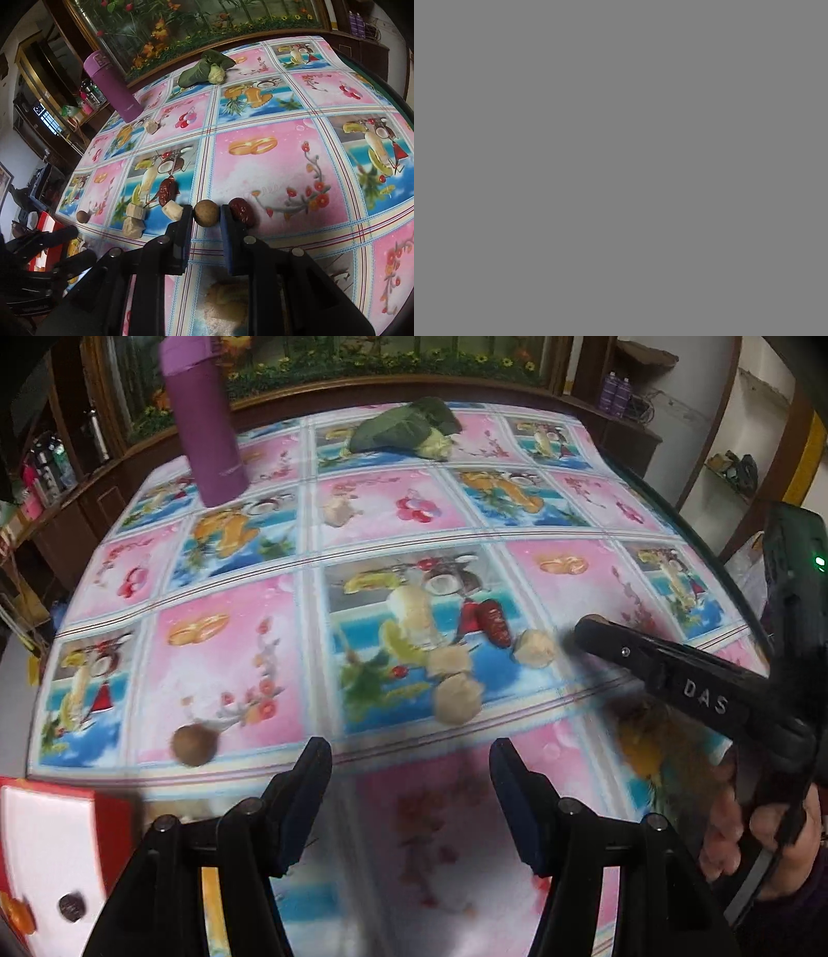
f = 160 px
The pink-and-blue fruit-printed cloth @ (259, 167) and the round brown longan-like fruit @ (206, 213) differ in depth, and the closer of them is the round brown longan-like fruit.
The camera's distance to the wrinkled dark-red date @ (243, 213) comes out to 11.6 centimeters.
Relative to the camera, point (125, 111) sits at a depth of 35.8 centimeters.
